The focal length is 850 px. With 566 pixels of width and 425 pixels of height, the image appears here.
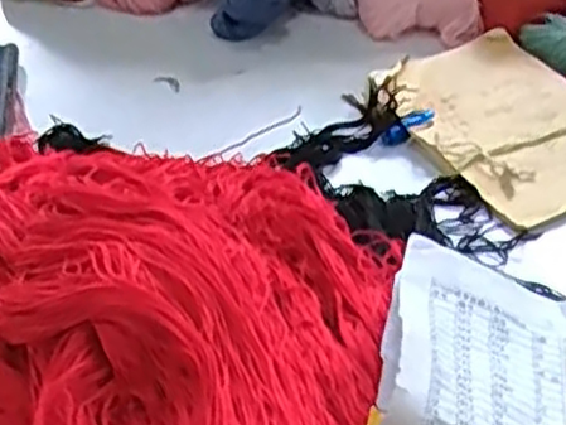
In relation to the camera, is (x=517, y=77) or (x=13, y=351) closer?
(x=13, y=351)

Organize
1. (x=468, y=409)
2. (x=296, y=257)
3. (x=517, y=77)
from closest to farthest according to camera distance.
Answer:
(x=468, y=409) → (x=296, y=257) → (x=517, y=77)

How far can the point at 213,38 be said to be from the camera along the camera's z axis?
2.714ft

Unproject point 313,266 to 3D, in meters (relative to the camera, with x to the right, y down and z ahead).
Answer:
(0.019, 0.034, 0.531)

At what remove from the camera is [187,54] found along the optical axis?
796 mm

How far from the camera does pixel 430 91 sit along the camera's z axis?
27.65 inches

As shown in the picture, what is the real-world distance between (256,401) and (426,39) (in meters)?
0.491

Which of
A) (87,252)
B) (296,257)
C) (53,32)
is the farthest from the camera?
(53,32)

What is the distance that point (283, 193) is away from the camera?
1.850 feet

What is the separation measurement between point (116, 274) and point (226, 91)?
1.195 ft

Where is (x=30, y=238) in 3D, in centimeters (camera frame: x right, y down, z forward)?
(-14.7, 1.6, 49.8)

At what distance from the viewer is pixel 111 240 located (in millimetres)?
464

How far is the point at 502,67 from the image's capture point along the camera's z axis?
727mm

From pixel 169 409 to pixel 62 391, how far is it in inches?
2.08

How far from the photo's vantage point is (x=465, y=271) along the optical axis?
491mm

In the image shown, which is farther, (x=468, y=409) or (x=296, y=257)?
(x=296, y=257)

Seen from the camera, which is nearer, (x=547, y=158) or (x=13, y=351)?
(x=13, y=351)

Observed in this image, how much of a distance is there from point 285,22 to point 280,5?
0.030 metres

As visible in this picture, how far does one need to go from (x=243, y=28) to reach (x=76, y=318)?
0.460 m

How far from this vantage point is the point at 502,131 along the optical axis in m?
0.664

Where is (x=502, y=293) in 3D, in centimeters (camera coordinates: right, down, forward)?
(12.8, 4.7, 49.1)

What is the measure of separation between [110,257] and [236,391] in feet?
0.321

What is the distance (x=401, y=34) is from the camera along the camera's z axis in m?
0.813
